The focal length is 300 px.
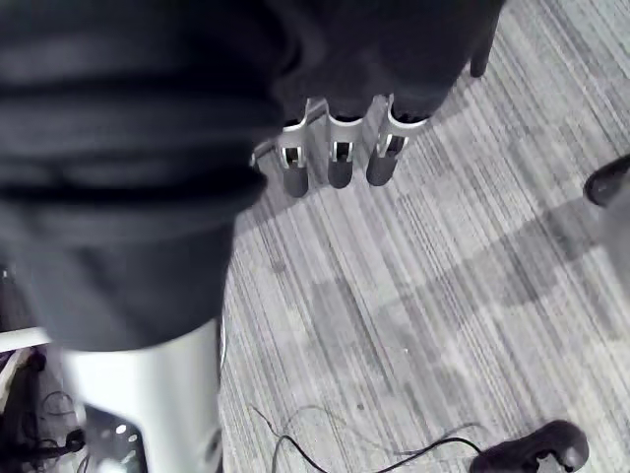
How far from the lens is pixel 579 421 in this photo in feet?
2.00

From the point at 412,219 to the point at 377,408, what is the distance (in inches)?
19.77

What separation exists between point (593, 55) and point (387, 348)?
0.80 metres

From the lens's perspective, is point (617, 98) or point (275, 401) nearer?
point (617, 98)

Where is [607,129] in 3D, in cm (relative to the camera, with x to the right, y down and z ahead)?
(62.6, -24.7, 60.6)

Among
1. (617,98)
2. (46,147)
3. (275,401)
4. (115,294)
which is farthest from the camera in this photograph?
(275,401)

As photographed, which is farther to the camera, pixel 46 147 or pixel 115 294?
pixel 115 294

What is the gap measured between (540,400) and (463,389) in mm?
152

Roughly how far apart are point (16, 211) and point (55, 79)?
3.2 centimetres

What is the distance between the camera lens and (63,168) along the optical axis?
0.06m

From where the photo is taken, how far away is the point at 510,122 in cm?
67.4

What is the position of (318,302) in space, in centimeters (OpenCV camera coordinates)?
(3.3, 15.5, 85.7)

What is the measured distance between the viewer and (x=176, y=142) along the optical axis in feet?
0.22

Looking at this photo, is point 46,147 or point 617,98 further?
point 617,98

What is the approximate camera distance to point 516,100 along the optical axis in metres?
0.67

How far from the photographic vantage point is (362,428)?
2.605 feet

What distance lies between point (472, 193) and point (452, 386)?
460 mm

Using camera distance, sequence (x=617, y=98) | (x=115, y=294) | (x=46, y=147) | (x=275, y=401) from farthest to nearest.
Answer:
(x=275, y=401), (x=617, y=98), (x=115, y=294), (x=46, y=147)

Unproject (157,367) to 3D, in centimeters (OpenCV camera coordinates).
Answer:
(-6.8, 5.4, 13.5)

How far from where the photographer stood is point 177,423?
0.15 meters

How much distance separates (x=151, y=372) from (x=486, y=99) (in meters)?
0.85

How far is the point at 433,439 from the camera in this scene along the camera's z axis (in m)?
0.72

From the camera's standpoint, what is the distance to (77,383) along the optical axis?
0.456ft
